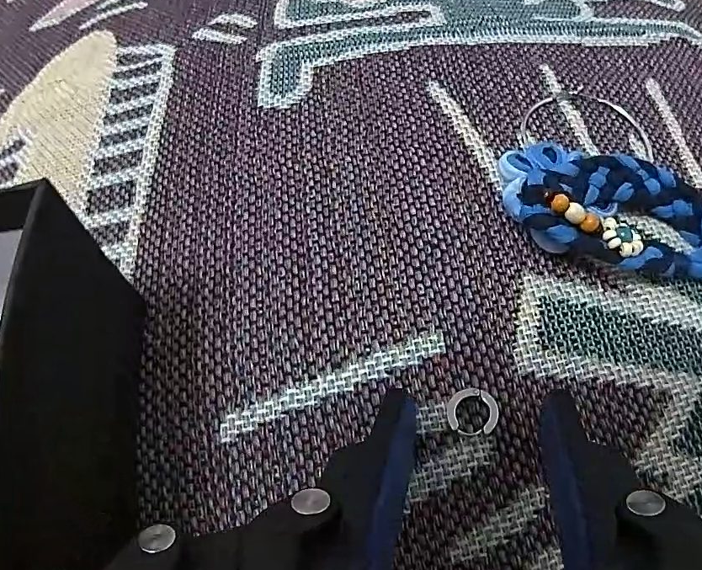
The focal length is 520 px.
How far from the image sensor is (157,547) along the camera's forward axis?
0.238 ft

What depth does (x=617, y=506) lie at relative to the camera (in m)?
0.07

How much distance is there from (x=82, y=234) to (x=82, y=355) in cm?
2.8

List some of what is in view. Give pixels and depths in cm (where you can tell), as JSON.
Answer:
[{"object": "cloth", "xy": [319, 223], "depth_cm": 16.0}, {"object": "thin wire hoop", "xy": [587, 118]}, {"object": "small silver ring", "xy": [471, 412]}]

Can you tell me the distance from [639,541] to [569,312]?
83 mm

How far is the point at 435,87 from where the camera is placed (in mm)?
188

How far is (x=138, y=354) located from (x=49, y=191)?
5.7 cm

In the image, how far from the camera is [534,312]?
0.14 metres

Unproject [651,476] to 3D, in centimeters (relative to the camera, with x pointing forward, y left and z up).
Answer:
(11.3, -7.6, -5.2)

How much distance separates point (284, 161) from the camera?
0.17 metres

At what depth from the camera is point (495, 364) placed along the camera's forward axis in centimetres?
13.3

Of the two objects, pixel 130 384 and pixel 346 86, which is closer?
pixel 130 384

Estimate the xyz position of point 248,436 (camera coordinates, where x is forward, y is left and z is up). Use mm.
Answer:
(131, 28, -39)

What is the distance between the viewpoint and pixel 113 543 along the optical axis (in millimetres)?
105

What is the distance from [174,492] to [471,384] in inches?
3.35

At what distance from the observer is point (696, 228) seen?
5.54 inches

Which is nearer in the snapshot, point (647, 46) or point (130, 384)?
point (130, 384)
